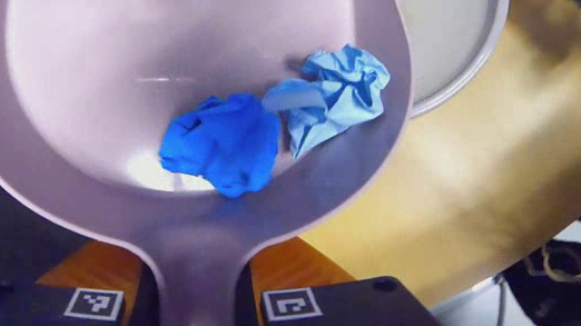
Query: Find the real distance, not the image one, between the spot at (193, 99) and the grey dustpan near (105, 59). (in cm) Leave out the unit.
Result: 4.1
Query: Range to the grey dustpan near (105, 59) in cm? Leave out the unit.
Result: 12.2
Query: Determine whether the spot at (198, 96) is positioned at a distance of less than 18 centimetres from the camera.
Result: Yep
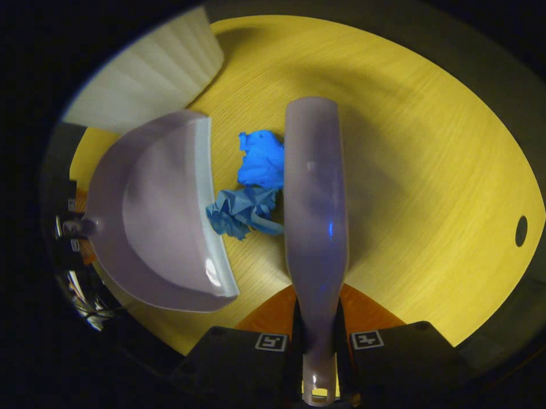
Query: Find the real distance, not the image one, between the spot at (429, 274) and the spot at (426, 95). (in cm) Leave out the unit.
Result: 20.9
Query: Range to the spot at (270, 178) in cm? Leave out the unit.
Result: 13.2
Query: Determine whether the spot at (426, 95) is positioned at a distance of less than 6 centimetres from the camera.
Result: Nope
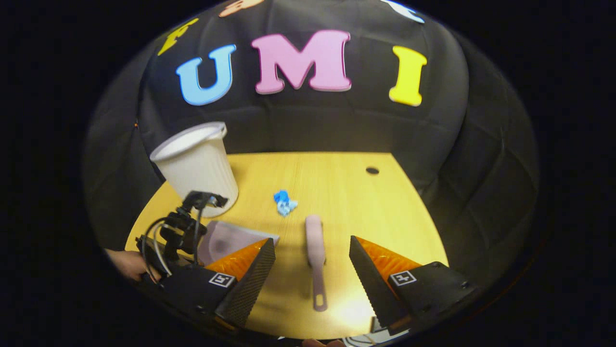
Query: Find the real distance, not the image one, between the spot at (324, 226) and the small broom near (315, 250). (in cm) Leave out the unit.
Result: 9.8
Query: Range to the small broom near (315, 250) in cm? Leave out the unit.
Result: 27.4
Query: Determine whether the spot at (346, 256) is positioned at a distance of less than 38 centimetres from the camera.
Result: Yep
